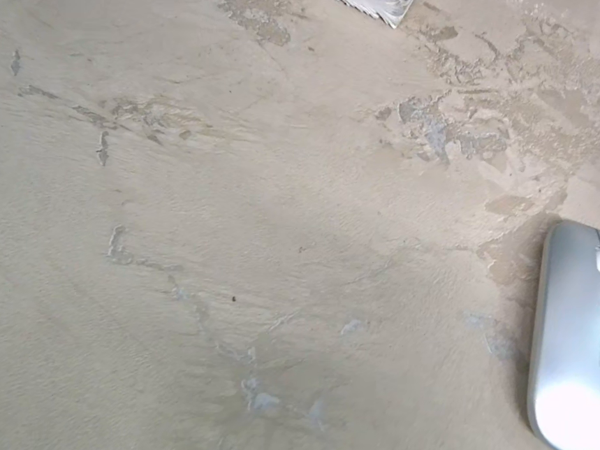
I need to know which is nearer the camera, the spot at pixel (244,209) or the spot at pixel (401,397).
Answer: The spot at pixel (401,397).
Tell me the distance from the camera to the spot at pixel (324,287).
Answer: 216 mm.
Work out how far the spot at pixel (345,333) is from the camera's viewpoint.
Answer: 207 mm.
